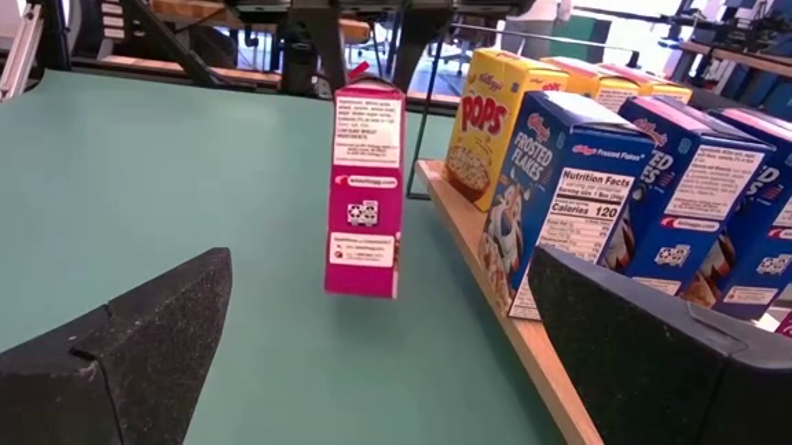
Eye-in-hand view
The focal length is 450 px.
Operator: Measure the sideways offset of the yellow box near <506, 74> from the jaws.
1: right by 0.109 metres 2: left by 0.109 metres
Robot: 1: right by 0.109 metres
Operator: I need to line up with the shelf board near <464, 219>. How far sideways?
1: right by 0.081 metres 2: left by 0.081 metres
Robot: 1: right by 0.081 metres
Operator: How far am I from the blue cereal box near <579, 151>, measured at the fingertips?
1: 0.349 metres 2: 0.162 metres
Robot: 2: 0.162 metres
Operator: What's the distance between the gripper's fingertips and the pink box near <366, 202>?
1: 0.102 metres 2: 0.150 metres
Robot: 2: 0.150 metres
Operator: Quick check: fingertips to the yellow box near <506, 74>, along the approach axis, how far?
1: 0.128 metres 2: 0.271 metres 3: 0.574 metres
Robot: 2: 0.271 metres
Operator: Give me the depth of the shelf board near <464, 219>.
1: 1.707 metres 2: 0.181 metres 3: 0.383 metres 4: 0.808 metres
Robot: 3: 0.383 metres
